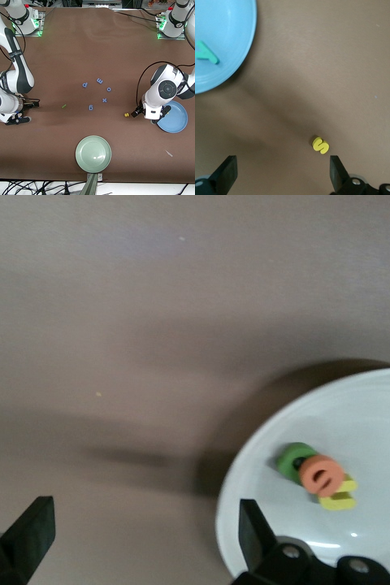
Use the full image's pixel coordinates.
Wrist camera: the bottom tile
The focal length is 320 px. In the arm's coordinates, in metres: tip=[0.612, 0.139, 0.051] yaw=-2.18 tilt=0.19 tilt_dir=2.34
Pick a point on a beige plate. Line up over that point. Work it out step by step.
Beige plate: at (388, 407)
Where the gripper would land: (156, 455)
Gap right in the image ≈ 0.145 m
Gap up in the image ≈ 0.037 m
Image right, in the arm's axes = (cos(yaw), sin(yaw)) = (cos(-2.18), sin(-2.18)) = (-0.572, -0.820)
Image up, in the arm's axes = (-sin(yaw), cos(yaw)) = (0.820, -0.572)
Move = gap right * image right + gap up * image up = 0.145 * (-0.572, -0.820) + 0.037 * (0.820, -0.572) = (-0.053, -0.140) m
New position = tip + move = (0.612, 0.139) + (-0.053, -0.140) = (0.559, -0.001) m
Distance to move = sqrt((-0.053)^2 + (-0.140)^2) = 0.150 m
Lined up to begin with (within 0.02 m)? 0.150 >= 0.02, so no
